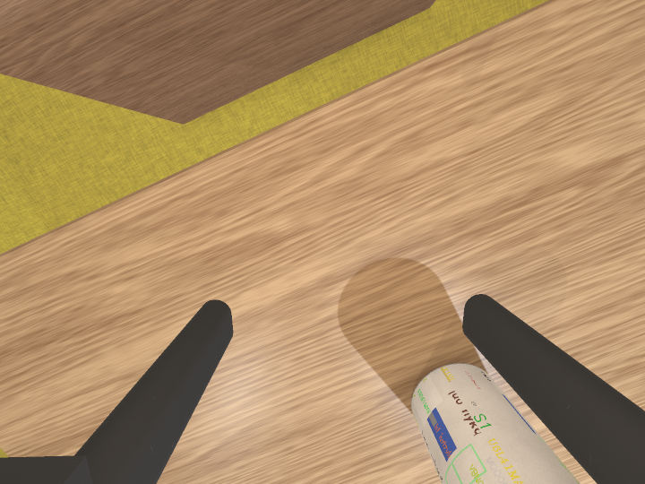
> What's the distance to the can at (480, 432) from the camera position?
Approximately 0.192 metres.
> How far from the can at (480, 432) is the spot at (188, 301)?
0.219 metres or so.
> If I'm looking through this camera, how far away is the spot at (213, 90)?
Close to 0.864 metres.
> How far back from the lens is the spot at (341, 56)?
1.023 metres or so.
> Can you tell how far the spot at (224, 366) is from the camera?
The spot at (224, 366) sits about 0.246 metres away.
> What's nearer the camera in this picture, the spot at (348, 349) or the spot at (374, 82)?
The spot at (374, 82).
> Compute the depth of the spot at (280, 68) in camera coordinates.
Depth: 0.931 metres.
